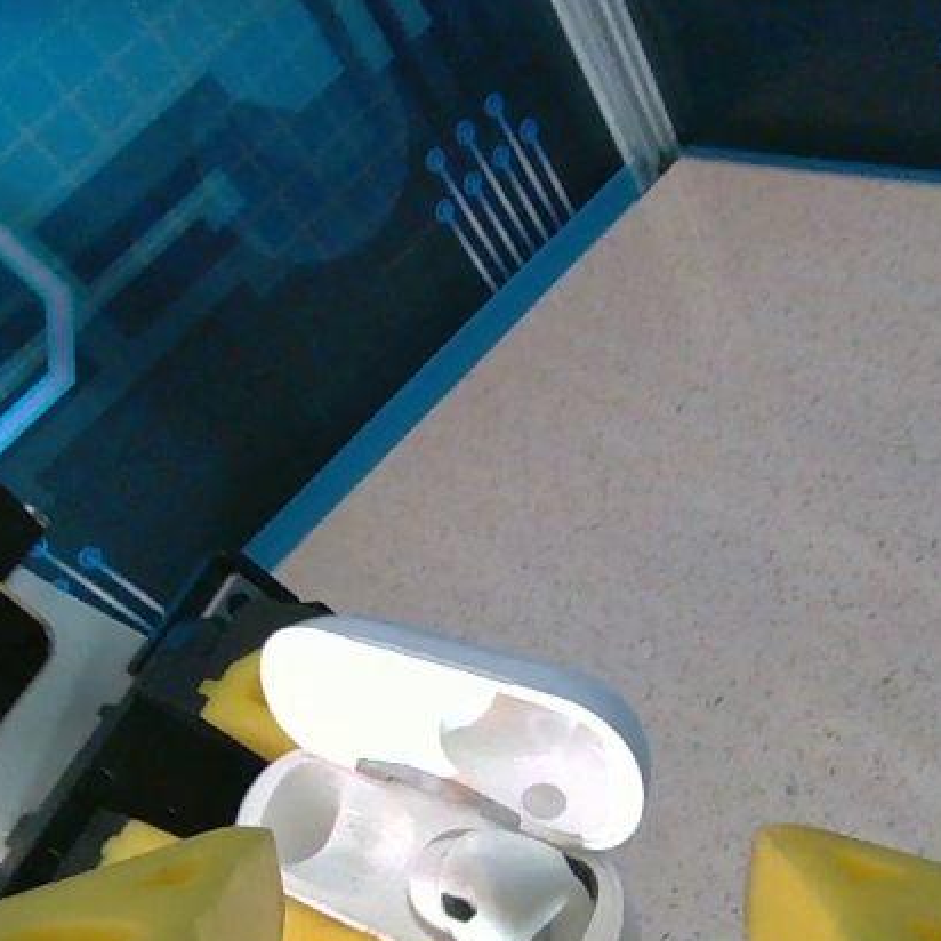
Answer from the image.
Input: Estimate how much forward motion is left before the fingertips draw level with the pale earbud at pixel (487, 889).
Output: 1.2 cm
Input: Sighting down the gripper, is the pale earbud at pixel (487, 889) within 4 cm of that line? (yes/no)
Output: yes
